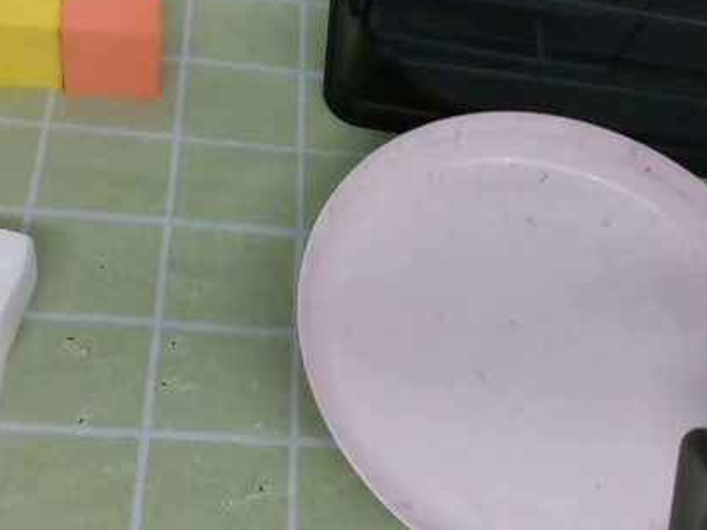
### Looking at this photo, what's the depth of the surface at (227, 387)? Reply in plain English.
From the look of it, the surface at (227, 387) is 36.1cm from the camera.

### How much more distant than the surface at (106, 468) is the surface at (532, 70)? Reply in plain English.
The camera's distance to the surface at (532, 70) is greater than its distance to the surface at (106, 468) by 7.8cm.

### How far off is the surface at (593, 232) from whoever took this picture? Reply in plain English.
From the lens, the surface at (593, 232) is about 42.2cm away.

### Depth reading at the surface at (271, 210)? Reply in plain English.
The z-distance from the camera to the surface at (271, 210) is 40.3cm.

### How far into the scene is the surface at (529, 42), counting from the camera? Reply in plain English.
In camera coordinates, the surface at (529, 42) has a depth of 43.5cm.

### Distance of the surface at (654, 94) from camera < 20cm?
no

